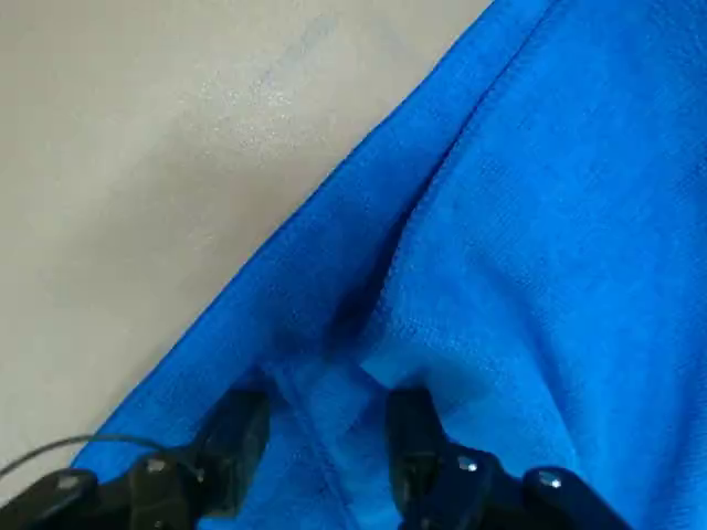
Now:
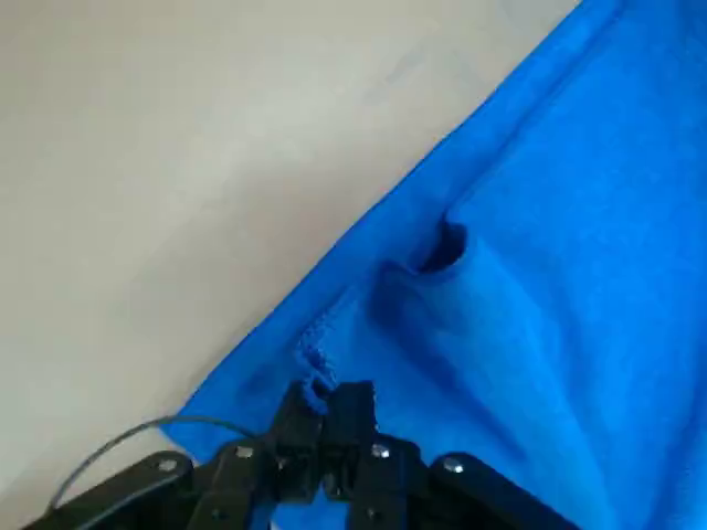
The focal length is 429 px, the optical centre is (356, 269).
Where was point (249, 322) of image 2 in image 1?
[127, 380]
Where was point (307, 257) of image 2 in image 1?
[199, 292]
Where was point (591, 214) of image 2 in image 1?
[557, 221]
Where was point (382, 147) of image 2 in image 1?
[289, 144]
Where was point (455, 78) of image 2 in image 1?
[381, 51]
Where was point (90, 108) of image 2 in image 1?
out of view
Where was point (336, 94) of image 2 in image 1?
[221, 74]
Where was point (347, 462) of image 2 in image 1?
on the gripper
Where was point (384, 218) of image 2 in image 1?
[297, 237]
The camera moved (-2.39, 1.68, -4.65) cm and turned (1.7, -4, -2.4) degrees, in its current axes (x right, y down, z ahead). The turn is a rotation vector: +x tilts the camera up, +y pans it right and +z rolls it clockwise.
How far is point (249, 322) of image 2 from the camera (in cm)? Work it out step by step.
Match in image 1: (127, 380)
Lens distortion: small
Corrected for the turn = (127, 380) rotated by (-1.7, 4, 2.4) degrees = (158, 381)
Disparity in x = 158 − 249 = -91 px
Pixels from centre = 158 − 356 = -198 px
Depth = (focal length × move right − pixels from centre × move ahead) / disparity = (429 × (-2.39) − (-198) × (-4.65)) / (-91) = (-1025.31 − 920.7) / (-91) = -1946.01 / (-91) = 21.4 cm
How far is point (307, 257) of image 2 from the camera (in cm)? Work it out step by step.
Match in image 1: (199, 292)
Lens distortion: small
Corrected for the turn = (199, 292) rotated by (-1.7, 4, 2.4) degrees = (231, 298)
Disparity in x = 231 − 307 = -76 px
Pixels from centre = 231 − 356 = -125 px
Depth = (focal length × move right − pixels from centre × move ahead) / disparity = (429 × (-2.39) − (-125) × (-4.65)) / (-76) = (-1025.31 − 581.25) / (-76) = -1606.56 / (-76) = 21.1 cm
